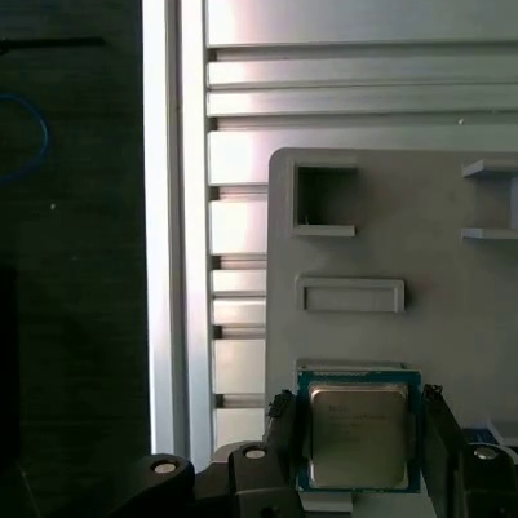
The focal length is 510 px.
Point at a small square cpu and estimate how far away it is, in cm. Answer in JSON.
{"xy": [364, 408], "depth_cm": 14.9}
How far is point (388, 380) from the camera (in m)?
0.15
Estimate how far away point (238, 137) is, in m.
0.29
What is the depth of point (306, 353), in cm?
28.5
